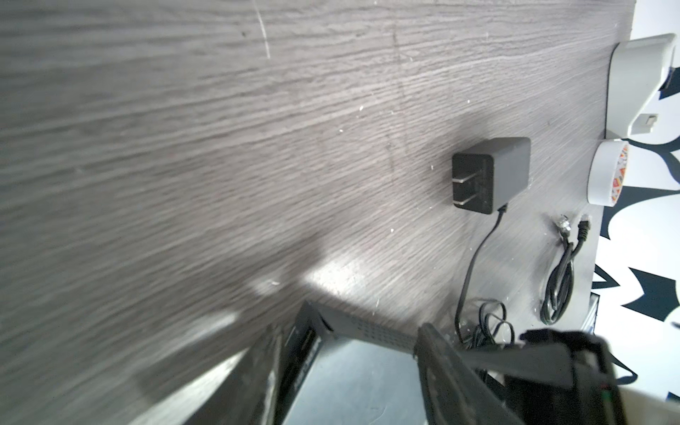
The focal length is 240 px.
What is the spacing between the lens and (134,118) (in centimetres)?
6.6

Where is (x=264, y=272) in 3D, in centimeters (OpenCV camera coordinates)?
(-3.3, 2.6, 9.5)

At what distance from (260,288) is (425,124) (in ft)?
0.37

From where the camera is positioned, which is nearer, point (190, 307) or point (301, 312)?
point (190, 307)

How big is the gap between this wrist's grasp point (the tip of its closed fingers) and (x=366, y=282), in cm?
3.7

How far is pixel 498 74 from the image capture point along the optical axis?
168 millimetres

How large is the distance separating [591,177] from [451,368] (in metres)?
0.43

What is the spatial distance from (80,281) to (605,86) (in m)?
0.53

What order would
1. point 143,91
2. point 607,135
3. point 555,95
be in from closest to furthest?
1. point 143,91
2. point 555,95
3. point 607,135

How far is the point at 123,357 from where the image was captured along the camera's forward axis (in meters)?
0.07

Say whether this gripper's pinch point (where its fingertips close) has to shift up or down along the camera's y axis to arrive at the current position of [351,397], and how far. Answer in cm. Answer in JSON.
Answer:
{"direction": "down", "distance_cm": 2.5}

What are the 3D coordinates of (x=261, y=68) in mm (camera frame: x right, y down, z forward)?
(-30, -44, 82)

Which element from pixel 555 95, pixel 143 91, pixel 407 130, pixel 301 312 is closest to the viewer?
pixel 143 91

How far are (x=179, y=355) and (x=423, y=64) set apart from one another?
0.523 ft

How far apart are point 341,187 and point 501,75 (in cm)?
15.0

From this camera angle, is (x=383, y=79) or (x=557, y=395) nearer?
(x=383, y=79)

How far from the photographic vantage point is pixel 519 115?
19.6 cm

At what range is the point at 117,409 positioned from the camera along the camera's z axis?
0.07 m

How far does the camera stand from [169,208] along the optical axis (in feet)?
0.24

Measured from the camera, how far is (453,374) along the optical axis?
67 millimetres

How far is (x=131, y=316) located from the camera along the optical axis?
0.07 m

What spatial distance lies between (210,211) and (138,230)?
0.02 meters

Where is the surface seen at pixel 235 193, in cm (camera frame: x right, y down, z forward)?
(-4.0, -0.4, 8.4)

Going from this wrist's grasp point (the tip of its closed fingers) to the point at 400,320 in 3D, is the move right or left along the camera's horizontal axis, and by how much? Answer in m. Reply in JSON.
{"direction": "right", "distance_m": 0.034}

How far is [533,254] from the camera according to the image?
269 millimetres

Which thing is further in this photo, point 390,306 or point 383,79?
point 390,306

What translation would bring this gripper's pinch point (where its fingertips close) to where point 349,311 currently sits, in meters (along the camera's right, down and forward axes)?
(0.002, 0.002, 0.030)
